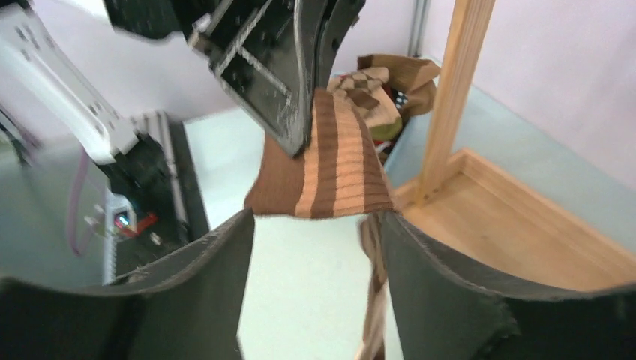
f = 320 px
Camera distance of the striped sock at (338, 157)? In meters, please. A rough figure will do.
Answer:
Approx. 0.17 m.
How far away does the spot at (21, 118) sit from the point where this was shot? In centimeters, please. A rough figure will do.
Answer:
Approx. 68 cm.
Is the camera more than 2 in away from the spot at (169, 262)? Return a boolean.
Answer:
True
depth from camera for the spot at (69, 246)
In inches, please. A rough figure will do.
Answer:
Approx. 21 in.
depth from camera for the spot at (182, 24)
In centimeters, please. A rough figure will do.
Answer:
Approx. 26 cm.
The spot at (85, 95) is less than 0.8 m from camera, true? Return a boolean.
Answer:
True
